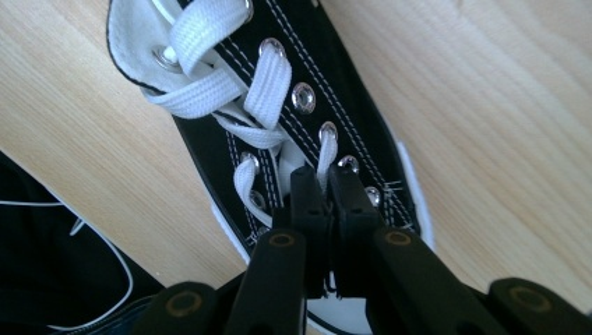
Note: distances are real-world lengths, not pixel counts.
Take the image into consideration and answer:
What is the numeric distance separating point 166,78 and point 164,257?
4.87 inches

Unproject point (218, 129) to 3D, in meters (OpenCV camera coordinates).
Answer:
(-0.028, -0.014, 0.110)

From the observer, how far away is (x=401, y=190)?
126mm

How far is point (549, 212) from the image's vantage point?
163mm

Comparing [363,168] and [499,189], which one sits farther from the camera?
[499,189]

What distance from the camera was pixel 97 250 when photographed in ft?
0.729

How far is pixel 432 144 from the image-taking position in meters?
0.157

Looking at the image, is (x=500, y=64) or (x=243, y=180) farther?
(x=500, y=64)

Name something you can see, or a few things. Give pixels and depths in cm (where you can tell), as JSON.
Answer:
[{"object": "white lace", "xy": [324, 148]}, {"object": "shoe", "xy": [328, 77], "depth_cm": 9.9}]

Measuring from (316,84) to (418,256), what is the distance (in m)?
0.060

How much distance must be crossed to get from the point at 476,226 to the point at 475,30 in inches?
4.02

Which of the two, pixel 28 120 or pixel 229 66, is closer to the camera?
pixel 229 66

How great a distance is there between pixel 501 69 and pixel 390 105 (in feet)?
0.184

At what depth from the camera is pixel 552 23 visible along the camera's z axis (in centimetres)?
14.2

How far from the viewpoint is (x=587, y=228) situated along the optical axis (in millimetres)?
164

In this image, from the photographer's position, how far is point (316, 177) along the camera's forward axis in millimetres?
103

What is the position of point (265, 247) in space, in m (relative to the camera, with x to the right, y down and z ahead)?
(-0.006, 0.018, 0.067)

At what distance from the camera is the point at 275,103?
0.094m
